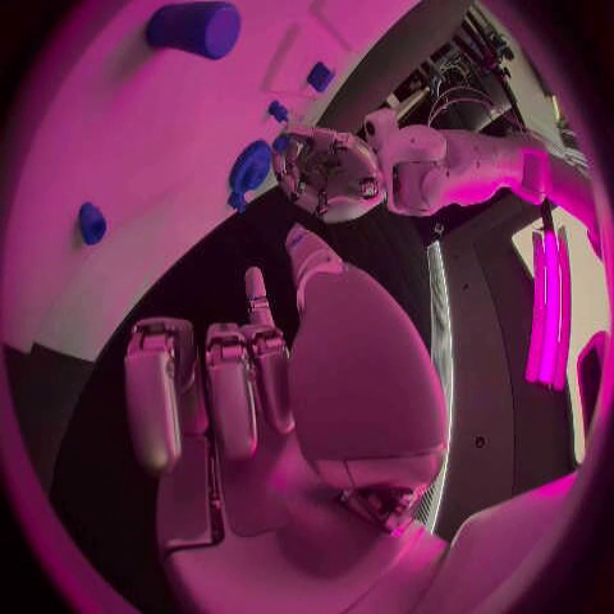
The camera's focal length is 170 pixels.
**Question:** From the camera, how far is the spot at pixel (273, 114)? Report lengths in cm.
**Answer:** Maybe 12.9 centimeters.

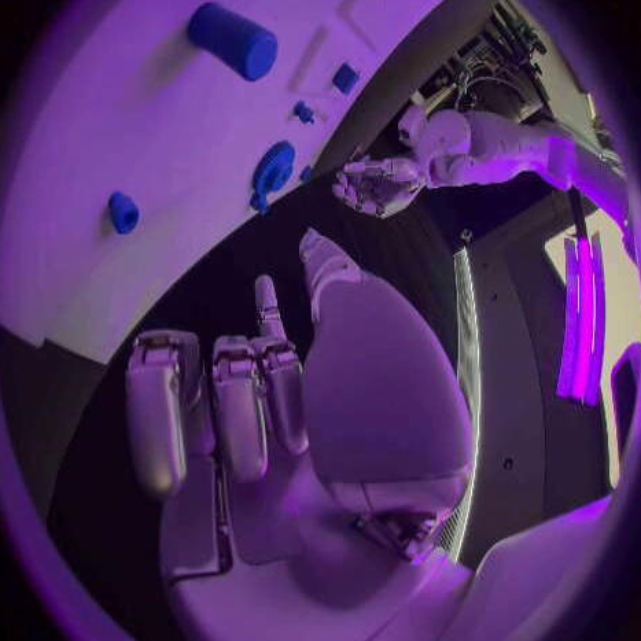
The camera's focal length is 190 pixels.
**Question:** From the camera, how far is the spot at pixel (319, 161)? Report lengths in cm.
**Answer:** Maybe 31.3 centimeters.

